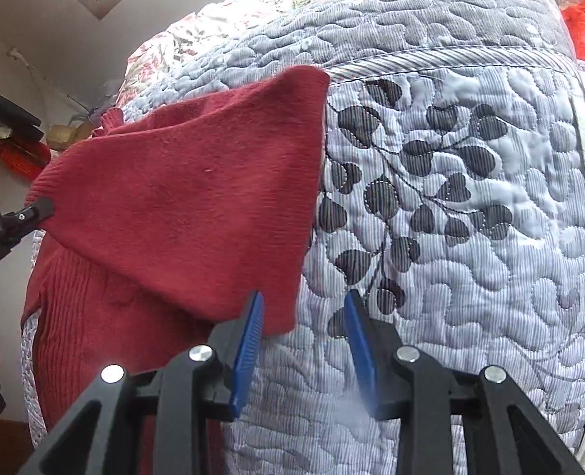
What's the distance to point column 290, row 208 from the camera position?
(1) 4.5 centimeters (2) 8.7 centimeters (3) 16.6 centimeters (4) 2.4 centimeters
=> 3
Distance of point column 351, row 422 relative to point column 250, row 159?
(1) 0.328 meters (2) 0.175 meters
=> 2
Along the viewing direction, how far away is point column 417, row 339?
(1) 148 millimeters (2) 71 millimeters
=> 1
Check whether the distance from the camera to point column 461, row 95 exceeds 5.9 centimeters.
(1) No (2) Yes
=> 2
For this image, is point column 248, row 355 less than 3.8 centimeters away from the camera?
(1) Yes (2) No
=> 2
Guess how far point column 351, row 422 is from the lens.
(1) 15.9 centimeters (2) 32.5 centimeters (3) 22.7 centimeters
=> 1
